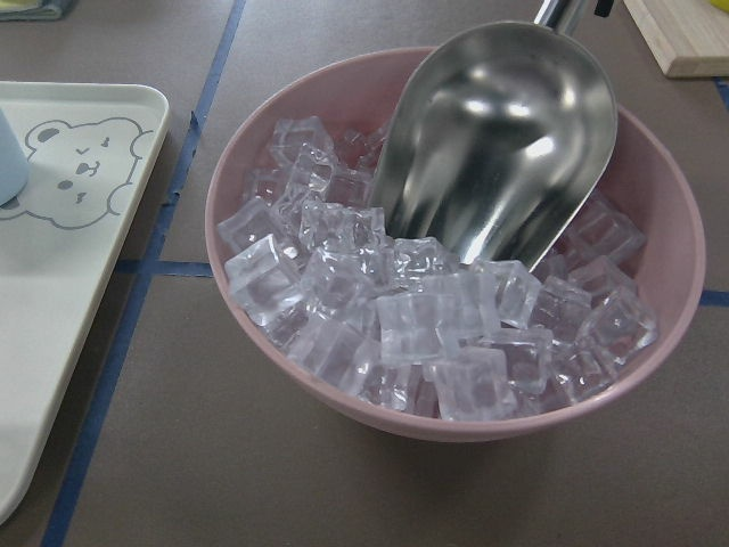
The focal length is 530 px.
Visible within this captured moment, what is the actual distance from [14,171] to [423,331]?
29.5 centimetres

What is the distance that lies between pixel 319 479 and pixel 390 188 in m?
0.14

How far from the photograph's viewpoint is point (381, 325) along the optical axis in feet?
0.67

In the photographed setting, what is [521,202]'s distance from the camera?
0.23 m

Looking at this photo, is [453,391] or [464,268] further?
[464,268]

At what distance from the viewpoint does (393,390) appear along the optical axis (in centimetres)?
19.3

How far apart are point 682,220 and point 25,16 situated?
533 mm

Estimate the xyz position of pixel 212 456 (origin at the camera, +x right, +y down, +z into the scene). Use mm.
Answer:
(-73, 86, 255)

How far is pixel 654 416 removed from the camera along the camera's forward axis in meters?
0.27

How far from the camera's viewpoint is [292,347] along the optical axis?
0.20 metres

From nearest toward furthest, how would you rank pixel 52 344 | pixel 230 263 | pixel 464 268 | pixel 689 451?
pixel 230 263, pixel 464 268, pixel 689 451, pixel 52 344

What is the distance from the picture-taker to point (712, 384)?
0.28 m

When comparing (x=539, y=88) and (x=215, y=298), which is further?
(x=215, y=298)

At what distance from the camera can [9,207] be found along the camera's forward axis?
0.34 m

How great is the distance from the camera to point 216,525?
0.780 feet

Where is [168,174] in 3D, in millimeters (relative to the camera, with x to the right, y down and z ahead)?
(-133, -69, 357)

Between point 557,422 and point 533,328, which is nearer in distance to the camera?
point 557,422

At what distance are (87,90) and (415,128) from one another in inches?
11.24

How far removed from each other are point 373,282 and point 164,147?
23.0cm

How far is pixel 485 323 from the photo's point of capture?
207 millimetres

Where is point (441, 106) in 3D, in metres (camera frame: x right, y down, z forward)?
(0.034, -0.075, 0.233)

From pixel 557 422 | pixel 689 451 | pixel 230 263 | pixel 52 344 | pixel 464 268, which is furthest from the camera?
pixel 52 344

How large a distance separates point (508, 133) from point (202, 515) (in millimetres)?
217
